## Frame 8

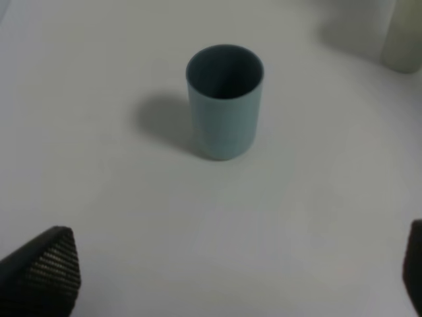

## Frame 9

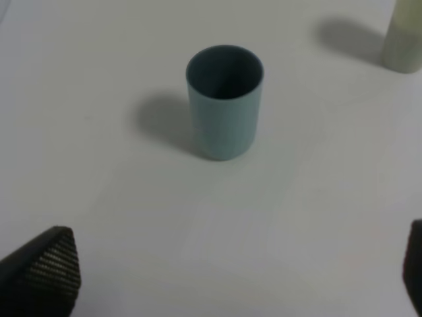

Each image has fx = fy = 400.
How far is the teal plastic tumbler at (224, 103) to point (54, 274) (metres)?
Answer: 0.214 meters.
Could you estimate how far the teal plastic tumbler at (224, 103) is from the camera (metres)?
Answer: 0.304 meters.
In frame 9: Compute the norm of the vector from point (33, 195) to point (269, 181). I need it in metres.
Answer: 0.218 meters.
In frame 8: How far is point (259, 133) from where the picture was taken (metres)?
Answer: 0.403 meters.
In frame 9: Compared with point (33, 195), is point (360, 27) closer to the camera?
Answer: No.
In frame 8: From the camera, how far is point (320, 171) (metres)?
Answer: 0.377 meters.
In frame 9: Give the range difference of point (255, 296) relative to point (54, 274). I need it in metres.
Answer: 0.206 meters.
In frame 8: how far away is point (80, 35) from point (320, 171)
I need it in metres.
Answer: 0.331 meters.
